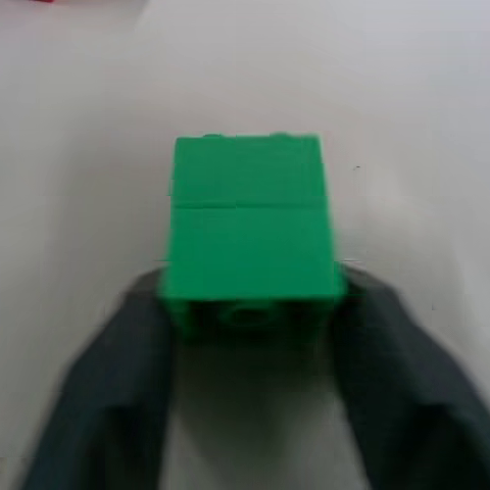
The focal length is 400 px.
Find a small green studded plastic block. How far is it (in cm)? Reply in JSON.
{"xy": [252, 273], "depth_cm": 7.2}
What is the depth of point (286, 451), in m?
0.083
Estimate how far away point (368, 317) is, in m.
0.073
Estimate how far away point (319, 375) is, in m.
0.090
